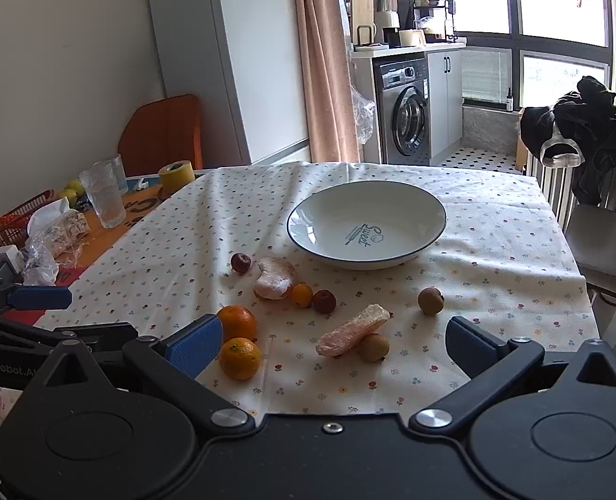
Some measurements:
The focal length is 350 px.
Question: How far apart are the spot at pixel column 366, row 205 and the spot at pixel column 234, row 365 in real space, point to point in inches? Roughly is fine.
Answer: 12

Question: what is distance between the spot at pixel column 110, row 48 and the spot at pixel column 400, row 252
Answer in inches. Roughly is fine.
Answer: 59

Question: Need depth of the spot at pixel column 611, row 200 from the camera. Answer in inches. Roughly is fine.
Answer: 37

